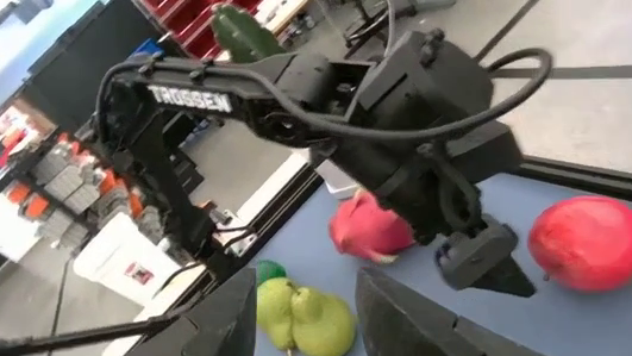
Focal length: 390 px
Sweeping your eyes across this photo in one direction, from which side, left or right, should you start so that the pear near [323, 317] is seen before the red apple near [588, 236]?
Answer: left
If a divider is placed between the pear and the red apple, on which side of it in the image does the pear end up, left or right?
Answer: left
